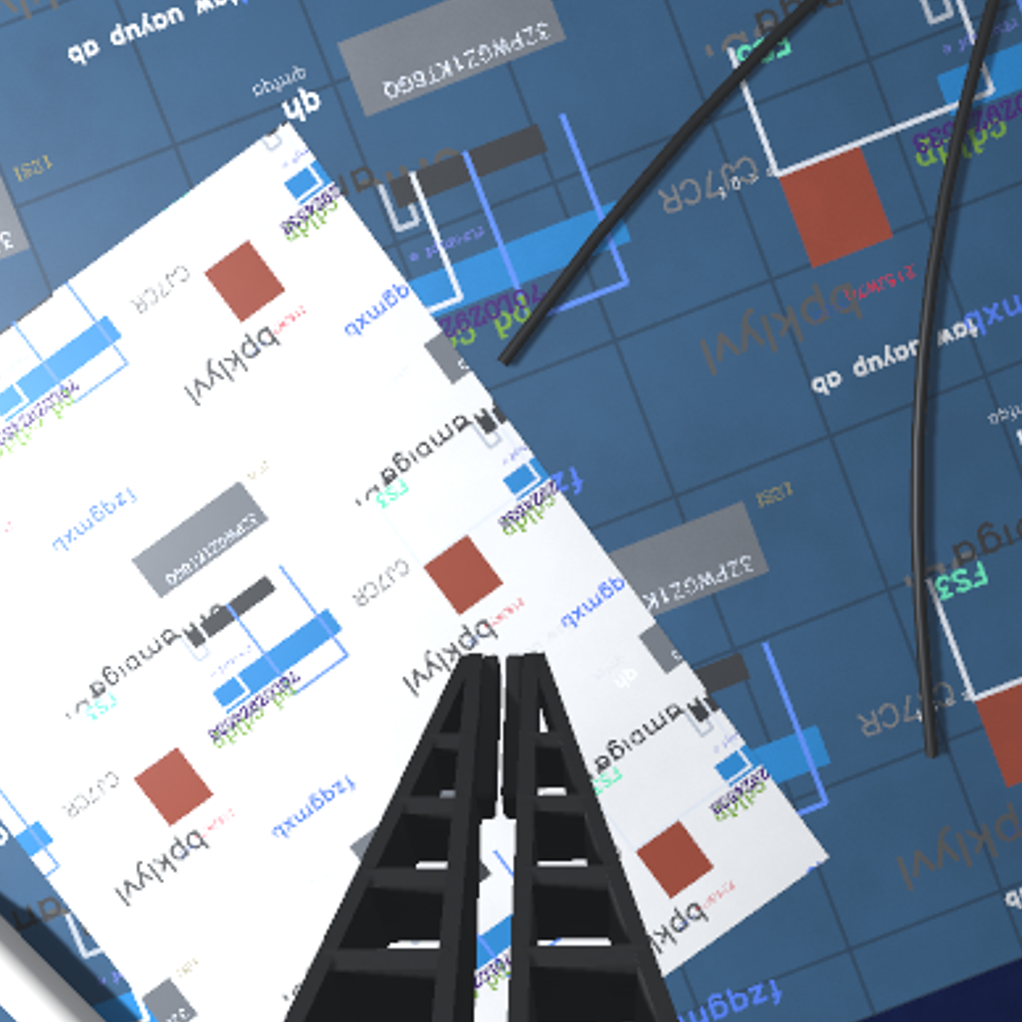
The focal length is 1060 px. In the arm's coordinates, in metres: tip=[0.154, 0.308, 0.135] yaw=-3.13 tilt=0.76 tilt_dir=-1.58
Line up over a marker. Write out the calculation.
Marker: pixel (30, 991)
Where the gripper would land, going straight down: (536, 500)
Gap right in the image ≈ -0.162 m
Gap up in the image ≈ -0.150 m
Image right, in the arm's axes = (cos(yaw), sin(yaw)) = (cos(-3.13), sin(-3.13)) = (-1.000, -0.012)
Image up, in the arm's axes = (-sin(yaw), cos(yaw)) = (0.012, -1.000)
Move = gap right × image right + gap up × image up = -0.162 × (-1.000, -0.012) + (-0.150) × (0.012, -1.000) = (0.160, 0.152) m
Goal = tip + move = (0.154, 0.308) + (0.160, 0.152) = (0.314, 0.460) m
Distance to move = √(0.160² + 0.152²) = 0.221 m
Lined up before the move (within 0.02 m)? 0.221 ≥ 0.02, so no
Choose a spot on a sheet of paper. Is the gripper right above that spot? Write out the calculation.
Sheet of paper: pixel (267, 615)
Where the gripper would land, going straight down: (536, 500)
Gap right in the image ≈ -0.088 m
Gap up in the image ≈ -0.035 m
Image right, in the arm's axes = (cos(yaw), sin(yaw)) = (cos(-3.13), sin(-3.13)) = (-1.000, -0.012)
Image up, in the arm's axes = (-sin(yaw), cos(yaw)) = (0.012, -1.000)
Move = gap right × image right + gap up × image up = -0.088 × (-1.000, -0.012) + (-0.035) × (0.012, -1.000) = (0.088, 0.036) m
Goal = tip + move = (0.154, 0.308) + (0.088, 0.036) = (0.242, 0.344) m
Distance to move = √(0.088² + 0.036²) = 0.095 m
Lined up (within 0.02 m)? 0.095 ≥ 0.02, so no
